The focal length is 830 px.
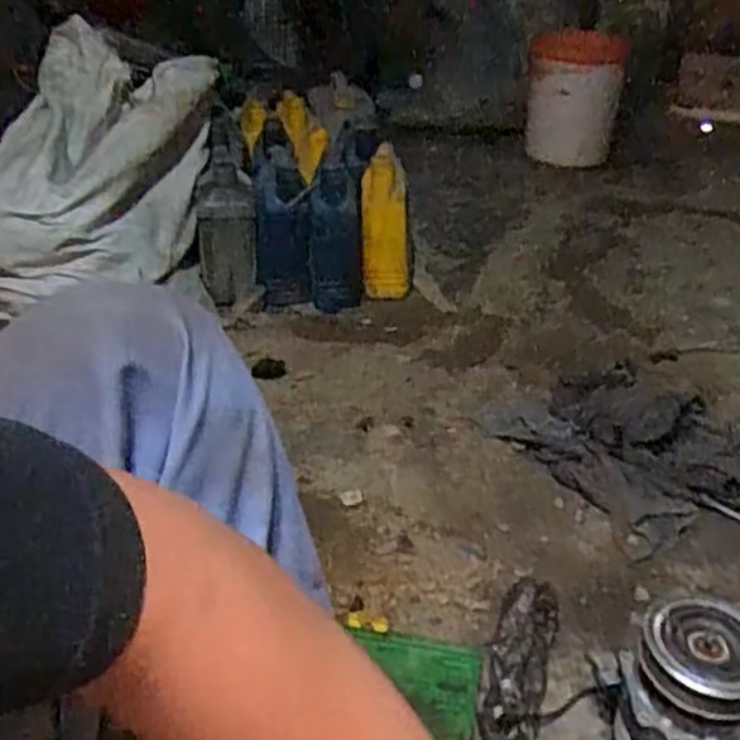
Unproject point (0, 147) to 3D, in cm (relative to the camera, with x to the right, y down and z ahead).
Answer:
(-63.9, -38.7, 144.6)

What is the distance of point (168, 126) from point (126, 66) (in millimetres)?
132

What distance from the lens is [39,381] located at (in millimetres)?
376

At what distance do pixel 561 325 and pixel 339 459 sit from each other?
0.835 m

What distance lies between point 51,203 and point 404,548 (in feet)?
2.614

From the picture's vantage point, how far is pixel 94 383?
14.94 inches

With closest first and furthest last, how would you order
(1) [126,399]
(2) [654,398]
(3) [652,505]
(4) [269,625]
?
(4) [269,625], (1) [126,399], (3) [652,505], (2) [654,398]

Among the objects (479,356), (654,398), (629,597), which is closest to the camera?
(629,597)

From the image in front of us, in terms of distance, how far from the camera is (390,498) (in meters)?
1.172

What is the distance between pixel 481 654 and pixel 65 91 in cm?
114.5

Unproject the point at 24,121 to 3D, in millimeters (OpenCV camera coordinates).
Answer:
(-598, -430, 1443)

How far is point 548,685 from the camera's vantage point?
928 mm

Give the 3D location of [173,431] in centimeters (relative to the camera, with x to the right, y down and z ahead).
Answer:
(-9.1, 2.8, 38.9)

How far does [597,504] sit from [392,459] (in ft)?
0.991

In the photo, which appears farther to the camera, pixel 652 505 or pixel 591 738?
pixel 652 505

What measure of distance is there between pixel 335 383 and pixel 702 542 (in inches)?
24.86

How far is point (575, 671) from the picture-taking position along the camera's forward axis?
935mm

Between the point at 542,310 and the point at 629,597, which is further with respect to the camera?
the point at 542,310

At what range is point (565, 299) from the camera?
6.047 ft

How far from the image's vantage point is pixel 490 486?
3.926 feet

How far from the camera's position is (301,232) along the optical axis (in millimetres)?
1597

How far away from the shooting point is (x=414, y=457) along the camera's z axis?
4.111 ft

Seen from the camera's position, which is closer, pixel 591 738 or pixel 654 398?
pixel 591 738
